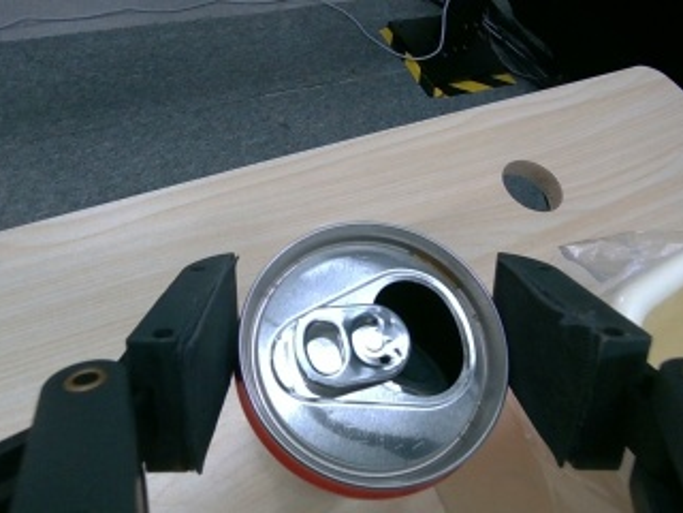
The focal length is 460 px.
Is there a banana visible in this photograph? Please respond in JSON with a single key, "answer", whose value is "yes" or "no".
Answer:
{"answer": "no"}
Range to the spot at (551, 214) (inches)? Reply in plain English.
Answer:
Approximately 14 inches.
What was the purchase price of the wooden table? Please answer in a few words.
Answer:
Cannot be determined from the photo.
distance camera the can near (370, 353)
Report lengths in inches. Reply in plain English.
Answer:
The depth is 3 inches.
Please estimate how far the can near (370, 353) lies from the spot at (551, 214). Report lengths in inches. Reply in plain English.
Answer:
My estimate is 12 inches.
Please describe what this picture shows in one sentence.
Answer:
The picture shows an opened beverage can with a silver top and a red side positioned between two black gripper jaws above a light wooden table, with a grey carpeted floor in the background.
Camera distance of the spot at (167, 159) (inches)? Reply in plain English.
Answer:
It's roughly 42 inches from the lens.
